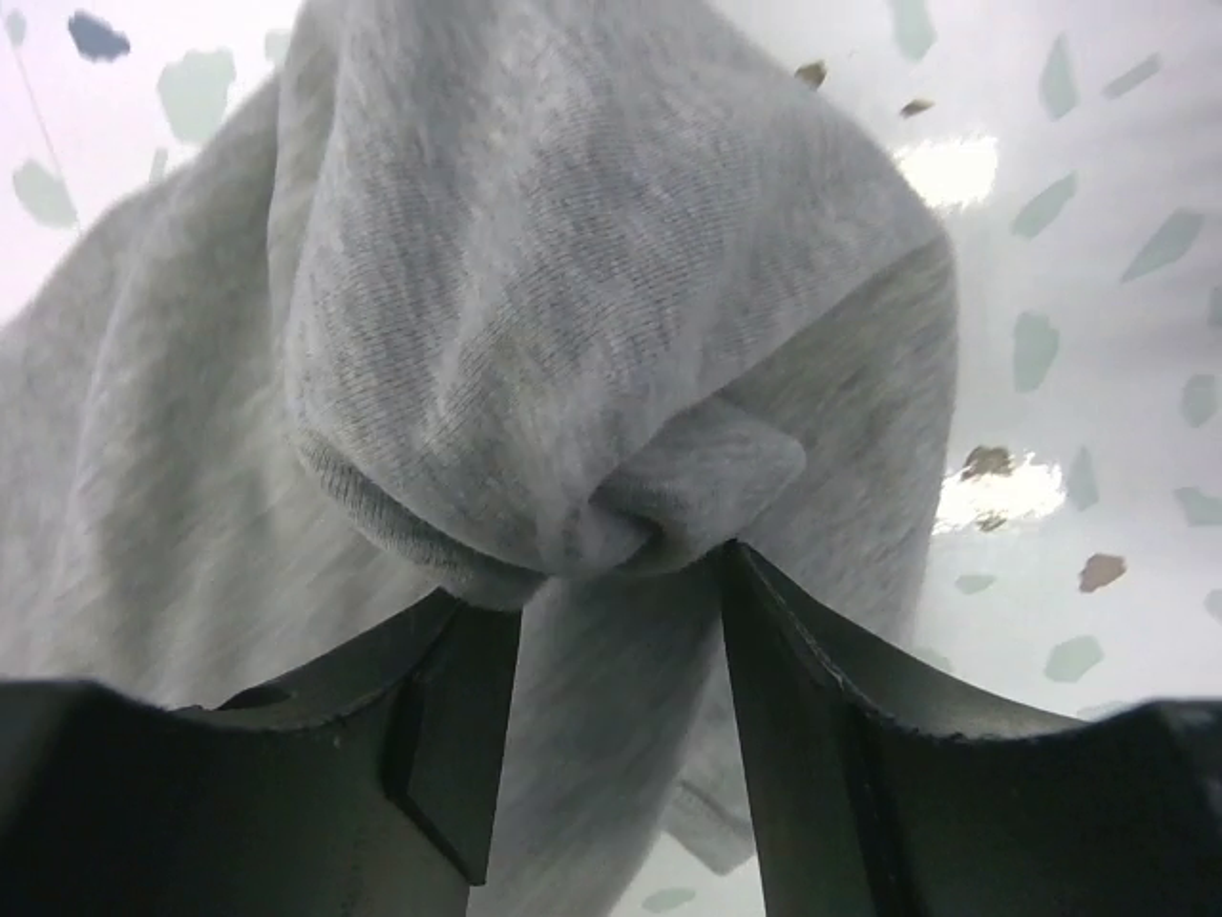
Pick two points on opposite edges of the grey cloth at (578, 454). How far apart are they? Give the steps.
True size ≈ 21.6 cm
Endpoints: (109, 213), (904, 621)
Apparent size = sqrt((904 - 109)^2 + (621 - 213)^2) = 894 px
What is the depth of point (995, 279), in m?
0.163
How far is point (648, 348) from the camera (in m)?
0.127
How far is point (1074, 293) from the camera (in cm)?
16.2
